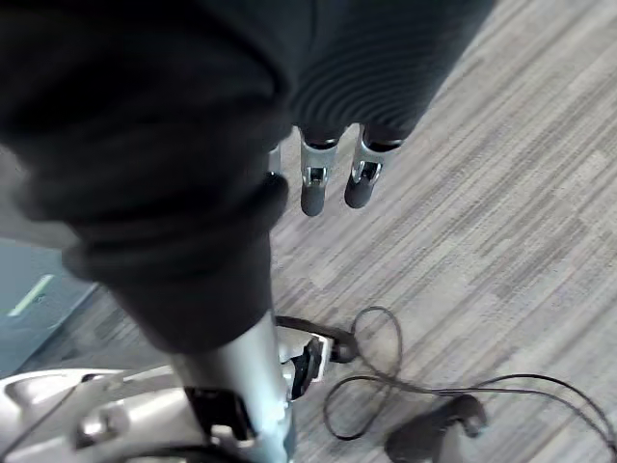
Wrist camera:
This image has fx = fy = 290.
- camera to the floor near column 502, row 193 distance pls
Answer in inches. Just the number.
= 22.9
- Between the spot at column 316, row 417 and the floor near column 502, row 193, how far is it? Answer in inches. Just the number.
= 22.8
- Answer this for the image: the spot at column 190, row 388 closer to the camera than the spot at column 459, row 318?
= yes
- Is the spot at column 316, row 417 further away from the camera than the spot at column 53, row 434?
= yes
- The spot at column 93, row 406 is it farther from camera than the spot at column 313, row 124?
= yes
